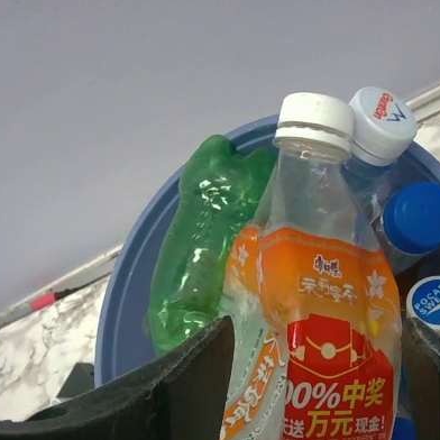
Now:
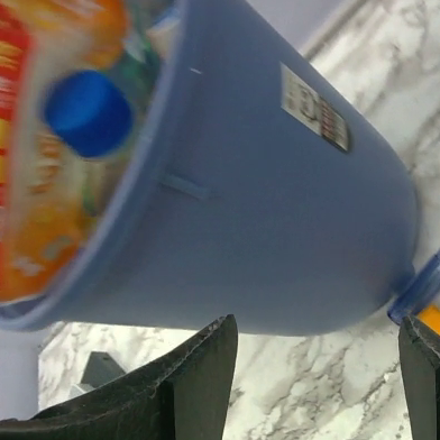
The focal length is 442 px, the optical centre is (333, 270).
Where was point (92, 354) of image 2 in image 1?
[77, 364]
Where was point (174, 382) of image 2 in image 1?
on the gripper
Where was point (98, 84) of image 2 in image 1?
out of view
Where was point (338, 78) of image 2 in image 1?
hidden
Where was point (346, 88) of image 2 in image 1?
hidden
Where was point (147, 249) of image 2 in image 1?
out of view
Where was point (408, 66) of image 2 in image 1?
out of view
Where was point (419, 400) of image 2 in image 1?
on the gripper
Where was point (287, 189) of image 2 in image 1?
out of view
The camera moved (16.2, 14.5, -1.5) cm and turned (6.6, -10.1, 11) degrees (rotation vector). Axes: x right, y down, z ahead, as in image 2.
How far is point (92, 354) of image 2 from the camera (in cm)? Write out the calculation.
Same point in image 1: (77, 364)
Lens distortion: small
With the camera's turn undone = (77, 364) rotated by (-6.6, 10.1, -11) degrees = (191, 448)
Shift in x = 191 − 92 = 99 px
Pixels from centre = 191 − 333 = -142 px
Depth = (focal length × move right − pixels from centre × move ahead) ÷ shift = (442 × 16.2 − (-142) × (-1.5)) ÷ 99 = (7160.4 − 213) ÷ 99 = 6947.4 ÷ 99 = 70.2 cm
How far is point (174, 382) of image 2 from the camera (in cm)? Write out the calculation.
Same point in image 1: it moves with the camera, so can't triangulate
Estimated depth ≈ 9.2 cm
